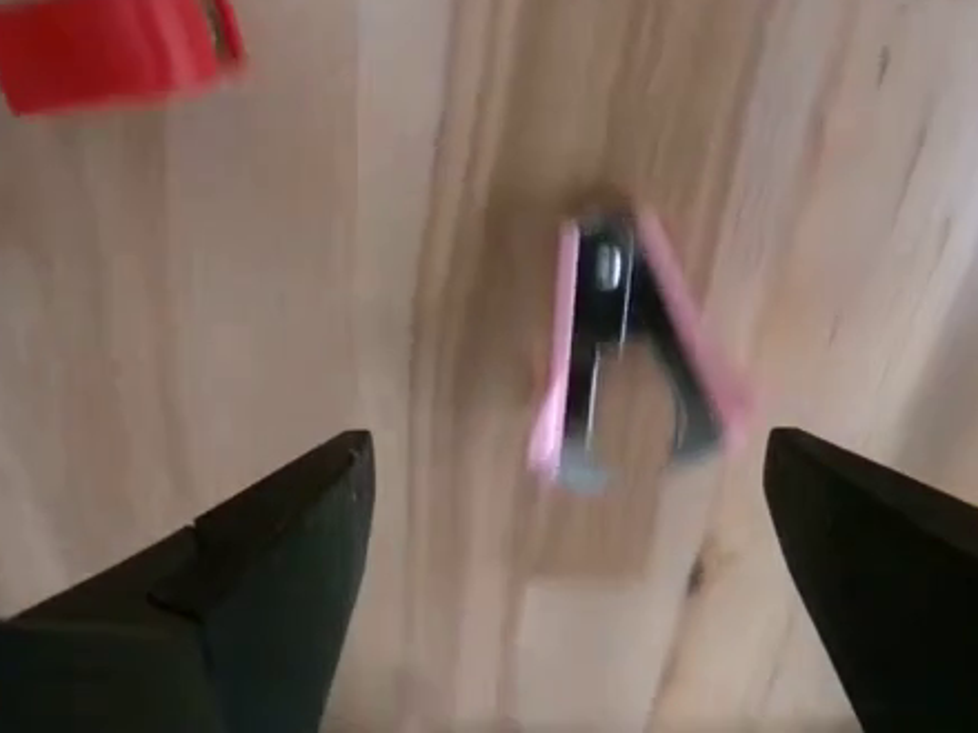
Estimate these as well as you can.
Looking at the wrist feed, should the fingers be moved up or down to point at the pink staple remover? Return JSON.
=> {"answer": "up"}
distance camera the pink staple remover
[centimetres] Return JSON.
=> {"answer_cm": 15}
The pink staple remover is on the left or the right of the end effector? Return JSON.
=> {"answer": "right"}
